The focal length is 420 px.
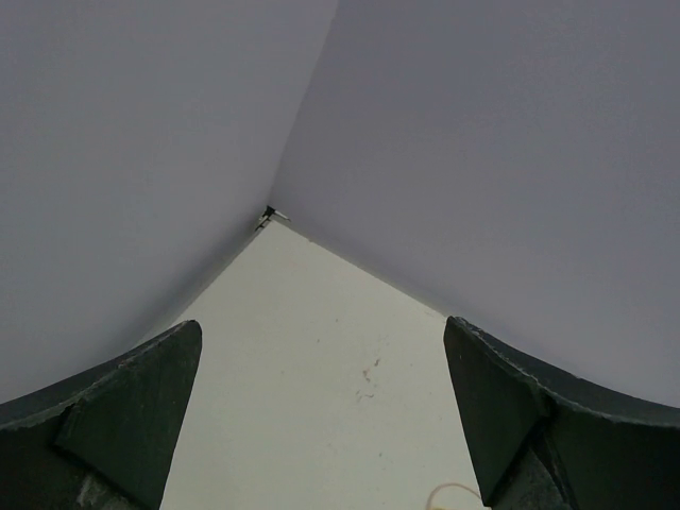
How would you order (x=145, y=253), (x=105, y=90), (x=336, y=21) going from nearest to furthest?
(x=105, y=90)
(x=145, y=253)
(x=336, y=21)

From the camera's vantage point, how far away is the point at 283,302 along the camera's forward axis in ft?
2.365

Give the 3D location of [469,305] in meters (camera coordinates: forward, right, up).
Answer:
(0.872, 0.257, -0.099)

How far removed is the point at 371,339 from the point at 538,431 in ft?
2.182

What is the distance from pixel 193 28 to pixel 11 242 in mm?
236

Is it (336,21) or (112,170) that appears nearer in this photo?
(112,170)

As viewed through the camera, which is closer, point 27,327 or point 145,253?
point 27,327

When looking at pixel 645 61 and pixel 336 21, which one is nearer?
pixel 645 61

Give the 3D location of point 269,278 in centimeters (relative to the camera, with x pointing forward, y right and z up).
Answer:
(74.6, -13.9, -3.7)

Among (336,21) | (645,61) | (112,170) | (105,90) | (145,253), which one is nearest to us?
(105,90)

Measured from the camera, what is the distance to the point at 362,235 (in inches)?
34.00

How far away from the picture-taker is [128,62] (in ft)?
1.052

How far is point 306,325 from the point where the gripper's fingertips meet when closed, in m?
0.565

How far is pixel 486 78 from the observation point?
63.1 centimetres

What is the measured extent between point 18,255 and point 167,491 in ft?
0.998

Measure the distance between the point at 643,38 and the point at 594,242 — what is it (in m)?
0.317

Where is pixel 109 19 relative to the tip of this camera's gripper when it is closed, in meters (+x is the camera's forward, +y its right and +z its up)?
(0.137, -0.157, 0.191)

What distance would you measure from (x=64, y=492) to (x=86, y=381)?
0.024 metres

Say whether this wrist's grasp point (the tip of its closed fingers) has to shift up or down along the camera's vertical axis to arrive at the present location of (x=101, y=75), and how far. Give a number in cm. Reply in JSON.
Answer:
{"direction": "up", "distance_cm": 16.0}

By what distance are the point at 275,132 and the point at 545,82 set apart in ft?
1.424

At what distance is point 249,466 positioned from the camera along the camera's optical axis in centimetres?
51.2

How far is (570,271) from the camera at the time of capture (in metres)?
0.759

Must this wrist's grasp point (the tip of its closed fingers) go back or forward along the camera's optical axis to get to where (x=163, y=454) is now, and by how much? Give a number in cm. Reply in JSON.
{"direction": "back", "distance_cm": 3.3}

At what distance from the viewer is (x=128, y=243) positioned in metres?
0.459

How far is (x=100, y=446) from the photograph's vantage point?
0.281 ft

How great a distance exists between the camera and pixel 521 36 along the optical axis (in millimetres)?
587

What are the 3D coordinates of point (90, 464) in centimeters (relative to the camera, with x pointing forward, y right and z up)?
(8.2, -5.1, -4.1)
